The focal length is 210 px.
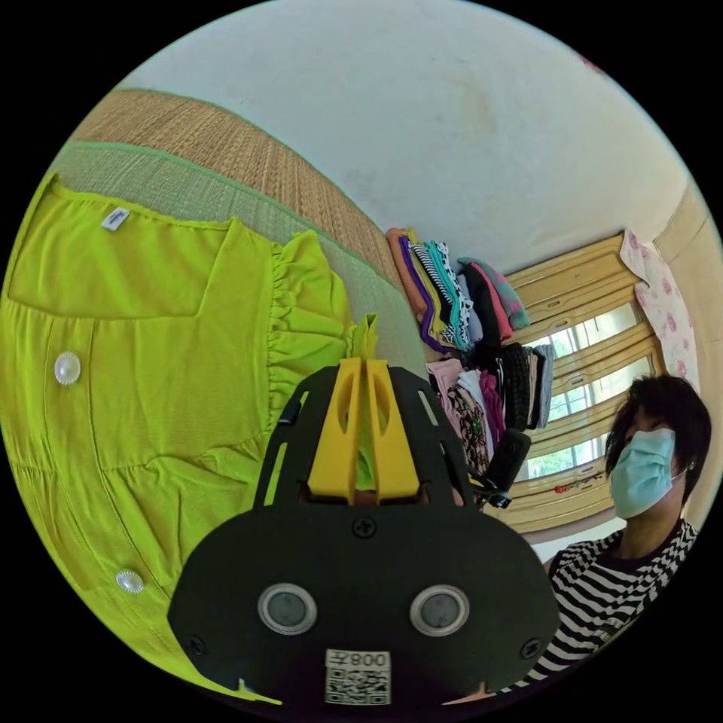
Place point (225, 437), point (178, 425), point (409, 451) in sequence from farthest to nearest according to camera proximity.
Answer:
point (225, 437) > point (178, 425) > point (409, 451)

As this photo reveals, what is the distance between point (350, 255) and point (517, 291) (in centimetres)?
135.0

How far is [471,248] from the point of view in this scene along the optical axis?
0.88 meters

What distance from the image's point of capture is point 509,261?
1.04m

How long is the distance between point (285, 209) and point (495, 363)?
3.437 ft

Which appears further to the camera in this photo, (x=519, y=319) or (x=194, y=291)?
(x=519, y=319)

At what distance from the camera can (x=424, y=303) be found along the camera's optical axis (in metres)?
0.63

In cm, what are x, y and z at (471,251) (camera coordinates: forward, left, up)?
(91.1, -55.5, 59.9)

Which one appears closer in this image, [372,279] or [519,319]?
[372,279]

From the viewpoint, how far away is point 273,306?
194mm

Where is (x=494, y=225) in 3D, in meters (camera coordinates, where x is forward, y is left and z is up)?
(0.723, -0.593, 0.649)

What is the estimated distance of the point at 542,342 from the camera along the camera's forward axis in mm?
1065

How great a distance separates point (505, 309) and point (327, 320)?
103.3 cm

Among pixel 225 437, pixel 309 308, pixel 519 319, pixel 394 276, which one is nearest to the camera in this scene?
pixel 225 437

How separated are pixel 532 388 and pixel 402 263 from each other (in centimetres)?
85.2

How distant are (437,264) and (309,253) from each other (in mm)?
542

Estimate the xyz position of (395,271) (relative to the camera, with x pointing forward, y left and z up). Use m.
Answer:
(0.658, -0.107, 0.322)

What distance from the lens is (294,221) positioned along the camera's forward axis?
0.27 m

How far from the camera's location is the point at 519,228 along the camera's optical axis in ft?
2.44

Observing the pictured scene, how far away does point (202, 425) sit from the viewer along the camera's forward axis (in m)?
0.11

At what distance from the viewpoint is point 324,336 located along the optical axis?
21.6 cm

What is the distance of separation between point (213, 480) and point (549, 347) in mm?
1289

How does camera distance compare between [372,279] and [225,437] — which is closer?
[225,437]
